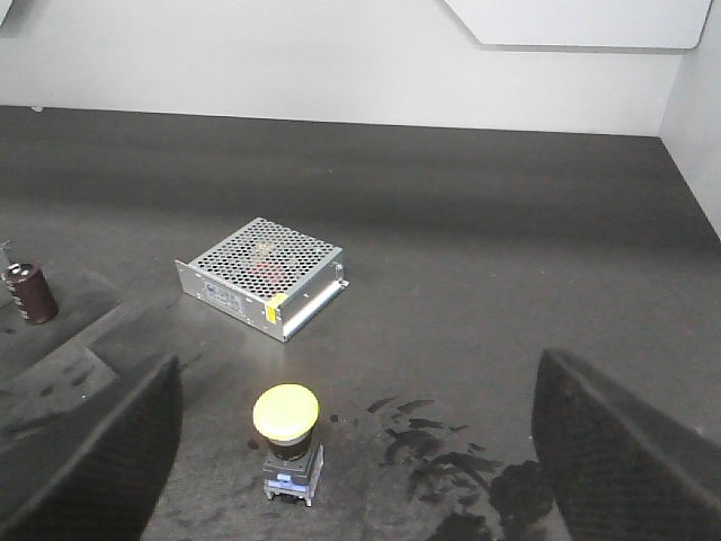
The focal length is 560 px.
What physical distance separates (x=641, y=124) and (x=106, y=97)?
32.79 inches

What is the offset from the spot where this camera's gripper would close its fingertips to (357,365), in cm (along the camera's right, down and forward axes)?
(-0.1, 6.3, 34.2)

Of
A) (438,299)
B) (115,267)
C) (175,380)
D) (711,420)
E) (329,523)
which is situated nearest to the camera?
(175,380)

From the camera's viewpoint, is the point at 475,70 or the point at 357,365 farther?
the point at 475,70

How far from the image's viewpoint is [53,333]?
1.651 feet

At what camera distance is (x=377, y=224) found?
24.97 inches

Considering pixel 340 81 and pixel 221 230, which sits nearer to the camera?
pixel 221 230

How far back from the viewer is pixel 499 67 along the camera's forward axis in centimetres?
78.6

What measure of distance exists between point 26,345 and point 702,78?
2.554ft

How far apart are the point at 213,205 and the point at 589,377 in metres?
0.621

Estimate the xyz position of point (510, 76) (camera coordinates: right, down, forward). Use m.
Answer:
(0.214, -0.250, 0.791)

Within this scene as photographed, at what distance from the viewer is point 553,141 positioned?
801 millimetres

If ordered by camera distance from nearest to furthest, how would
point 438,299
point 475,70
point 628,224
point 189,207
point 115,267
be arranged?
point 438,299, point 115,267, point 628,224, point 189,207, point 475,70

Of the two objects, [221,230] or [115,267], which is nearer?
[115,267]

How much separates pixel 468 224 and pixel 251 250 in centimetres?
24.7

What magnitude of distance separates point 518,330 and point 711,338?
0.518 ft

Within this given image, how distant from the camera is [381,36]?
0.788 m

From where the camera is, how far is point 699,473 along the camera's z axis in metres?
0.074

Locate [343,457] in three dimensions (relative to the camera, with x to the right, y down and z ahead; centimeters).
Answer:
(-1.1, 14.3, 39.4)

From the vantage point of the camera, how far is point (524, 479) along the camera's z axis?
1.233 feet

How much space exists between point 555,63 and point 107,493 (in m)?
0.805

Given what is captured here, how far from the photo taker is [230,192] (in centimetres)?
70.3

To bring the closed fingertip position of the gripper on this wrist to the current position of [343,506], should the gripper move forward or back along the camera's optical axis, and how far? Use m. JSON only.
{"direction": "forward", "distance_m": 0.244}

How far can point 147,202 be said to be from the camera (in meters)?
0.688

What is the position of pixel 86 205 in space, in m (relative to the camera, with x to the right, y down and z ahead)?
(-0.331, -0.058, 0.685)

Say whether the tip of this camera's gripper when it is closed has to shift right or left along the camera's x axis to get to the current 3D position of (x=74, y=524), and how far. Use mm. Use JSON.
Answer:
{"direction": "left", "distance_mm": 39}

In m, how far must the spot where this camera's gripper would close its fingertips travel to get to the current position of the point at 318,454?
0.275
